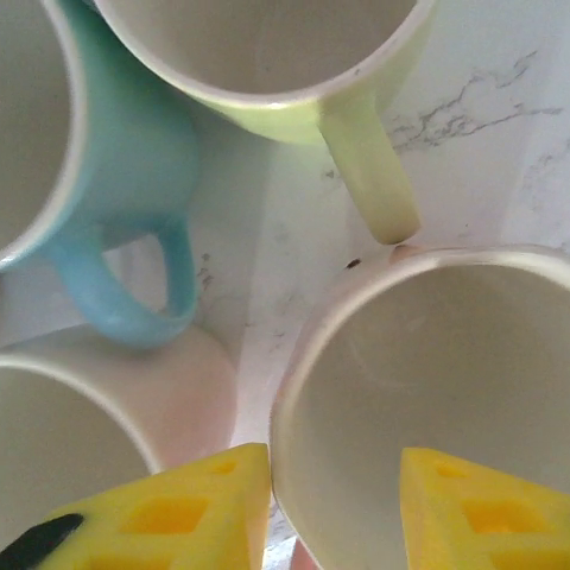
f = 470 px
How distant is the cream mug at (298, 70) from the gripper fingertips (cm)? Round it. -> 17 cm
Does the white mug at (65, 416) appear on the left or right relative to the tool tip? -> Left
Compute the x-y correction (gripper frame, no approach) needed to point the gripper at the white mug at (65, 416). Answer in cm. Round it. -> Left by 10 cm, down by 4 cm
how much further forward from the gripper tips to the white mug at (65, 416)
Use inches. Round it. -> 3 in
